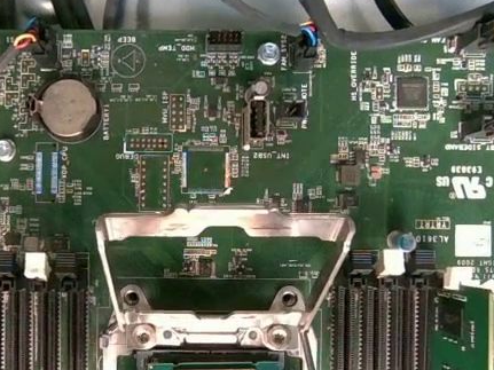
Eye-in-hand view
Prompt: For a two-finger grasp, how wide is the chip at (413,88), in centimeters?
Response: Around 1.1 cm across.

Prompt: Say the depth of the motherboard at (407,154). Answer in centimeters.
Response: It's about 16.2 cm away.

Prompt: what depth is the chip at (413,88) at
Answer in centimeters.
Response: Roughly 16.1 cm from the viewpoint.

